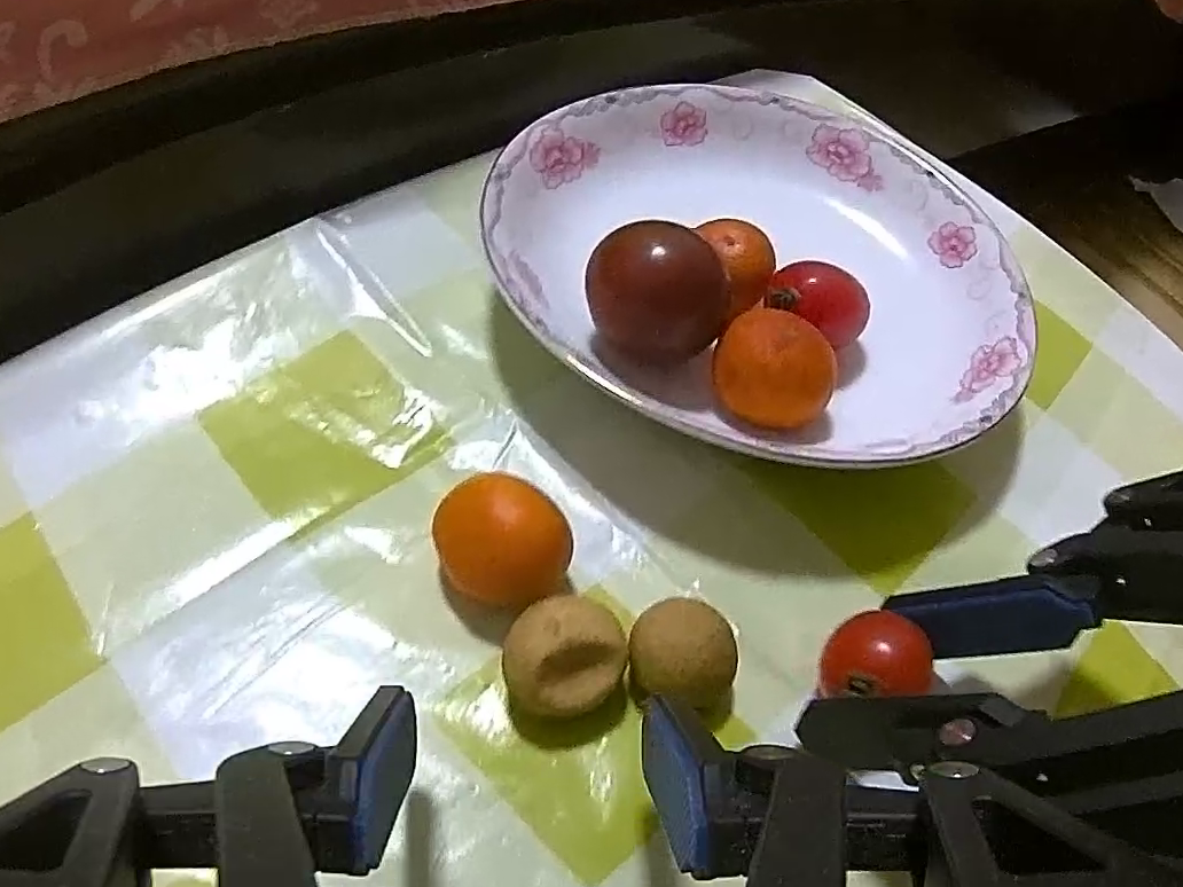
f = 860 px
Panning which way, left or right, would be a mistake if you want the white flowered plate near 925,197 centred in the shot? Left.
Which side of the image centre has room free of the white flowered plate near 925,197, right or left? Left.
